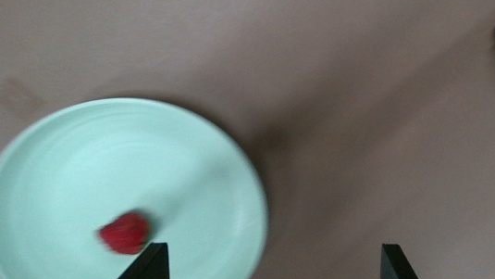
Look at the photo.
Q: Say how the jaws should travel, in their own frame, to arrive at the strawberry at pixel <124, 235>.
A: You'd move 11.9cm to the left, 3.5cm down and 9.6cm forward.
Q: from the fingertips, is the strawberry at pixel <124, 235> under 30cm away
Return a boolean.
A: true
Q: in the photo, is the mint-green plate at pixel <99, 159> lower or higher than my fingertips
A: In the photo, the mint-green plate at pixel <99, 159> appears higher than the fingertips.
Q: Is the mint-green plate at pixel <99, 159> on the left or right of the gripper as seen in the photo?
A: For the mint-green plate at pixel <99, 159>, it's left.
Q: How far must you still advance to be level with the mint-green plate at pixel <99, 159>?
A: Estimated 10.6cm.
